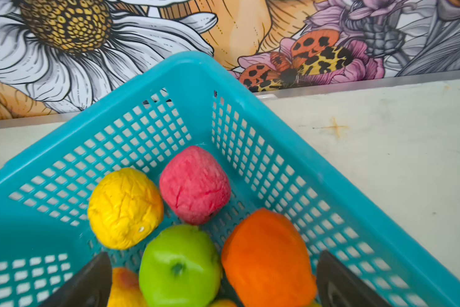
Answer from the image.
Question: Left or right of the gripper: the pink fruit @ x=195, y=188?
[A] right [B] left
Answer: [B]

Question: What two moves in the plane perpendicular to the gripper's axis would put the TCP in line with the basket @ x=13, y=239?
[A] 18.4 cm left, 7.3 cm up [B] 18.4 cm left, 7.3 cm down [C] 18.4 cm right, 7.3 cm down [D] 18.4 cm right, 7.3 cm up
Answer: [B]

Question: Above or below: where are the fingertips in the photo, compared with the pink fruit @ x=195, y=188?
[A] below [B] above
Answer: [A]

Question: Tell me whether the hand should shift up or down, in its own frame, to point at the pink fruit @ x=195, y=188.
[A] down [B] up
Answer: [A]

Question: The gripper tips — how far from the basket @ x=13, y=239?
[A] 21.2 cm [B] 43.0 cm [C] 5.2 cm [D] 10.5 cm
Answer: [A]

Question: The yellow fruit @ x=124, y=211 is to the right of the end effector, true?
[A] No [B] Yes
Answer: [A]

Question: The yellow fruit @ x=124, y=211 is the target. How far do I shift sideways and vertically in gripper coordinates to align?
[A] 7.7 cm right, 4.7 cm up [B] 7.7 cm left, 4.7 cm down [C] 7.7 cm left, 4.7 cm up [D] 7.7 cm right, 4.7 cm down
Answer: [B]

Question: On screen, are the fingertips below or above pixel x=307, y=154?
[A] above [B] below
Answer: [B]

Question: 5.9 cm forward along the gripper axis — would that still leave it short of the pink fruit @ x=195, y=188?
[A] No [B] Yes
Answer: [B]

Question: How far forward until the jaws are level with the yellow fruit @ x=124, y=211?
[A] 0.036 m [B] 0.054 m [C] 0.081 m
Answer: [C]

